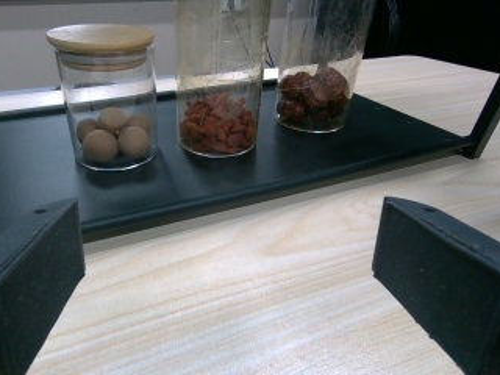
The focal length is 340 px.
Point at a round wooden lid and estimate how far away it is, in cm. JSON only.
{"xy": [100, 38], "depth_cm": 20.3}
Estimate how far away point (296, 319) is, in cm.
15.0
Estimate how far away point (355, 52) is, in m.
0.261
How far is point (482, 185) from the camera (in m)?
0.243
